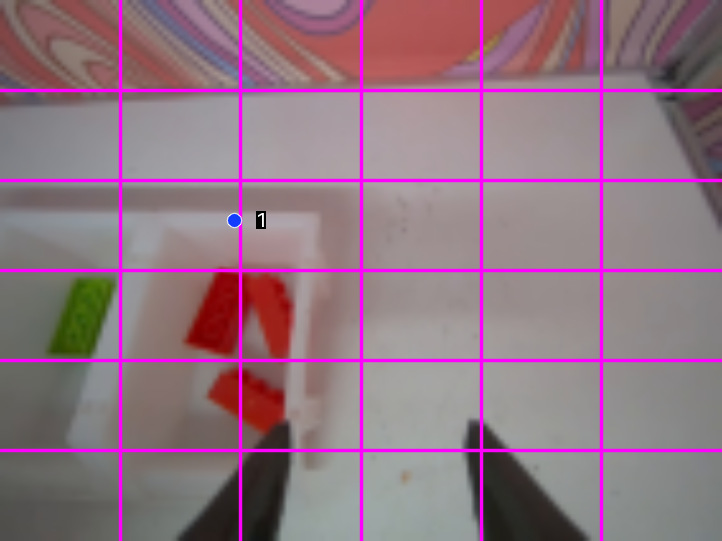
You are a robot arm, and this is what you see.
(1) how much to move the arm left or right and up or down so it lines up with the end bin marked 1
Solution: Move the gripper 9.7 cm left and 1.8 cm up.
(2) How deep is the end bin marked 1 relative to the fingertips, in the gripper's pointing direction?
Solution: Still 14.8 cm.
